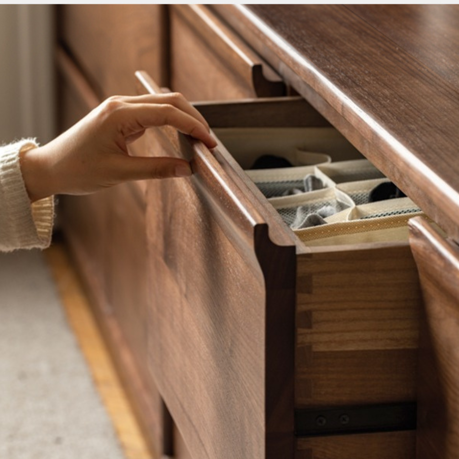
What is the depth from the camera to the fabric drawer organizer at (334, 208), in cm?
157.2
